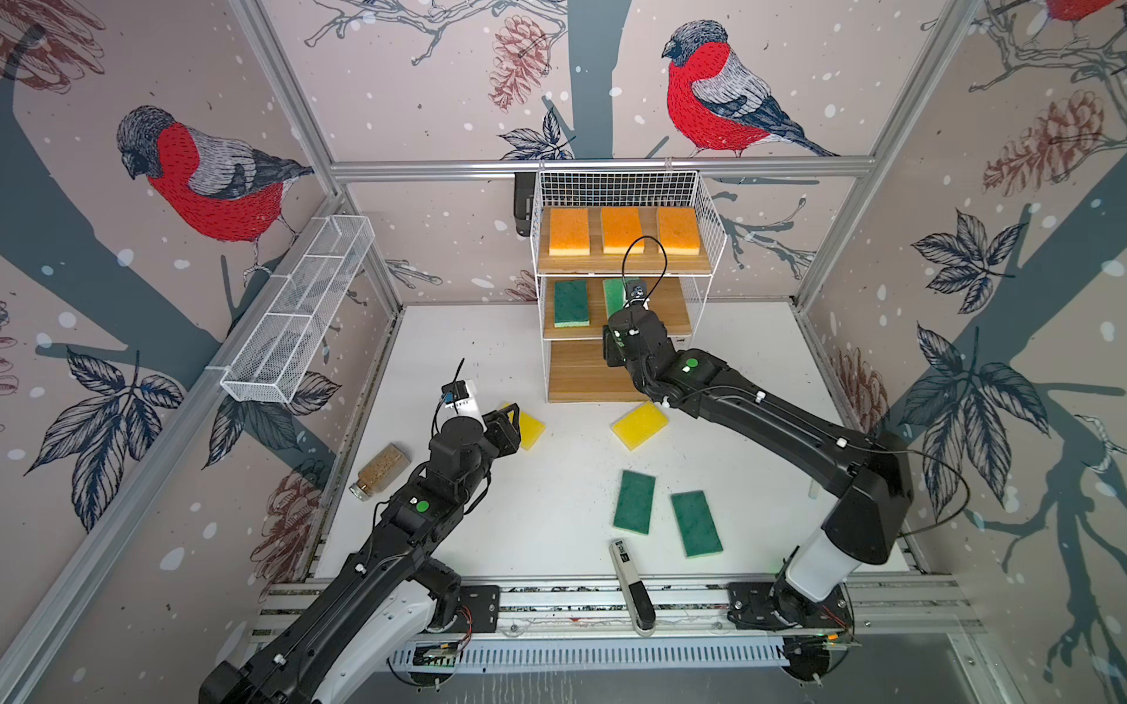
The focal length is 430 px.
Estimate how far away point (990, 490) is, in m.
0.691
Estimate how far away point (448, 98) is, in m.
0.867
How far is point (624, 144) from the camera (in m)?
0.945
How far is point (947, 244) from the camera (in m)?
0.761
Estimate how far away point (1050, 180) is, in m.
0.590
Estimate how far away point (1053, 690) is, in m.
0.620
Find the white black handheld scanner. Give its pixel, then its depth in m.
(642, 613), 0.692 m
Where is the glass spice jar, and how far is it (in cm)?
(387, 465), 87.8 cm
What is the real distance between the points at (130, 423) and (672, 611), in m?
0.856
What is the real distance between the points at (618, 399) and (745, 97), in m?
0.695
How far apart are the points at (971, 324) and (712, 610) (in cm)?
65.7
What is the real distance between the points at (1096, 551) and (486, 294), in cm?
123.9
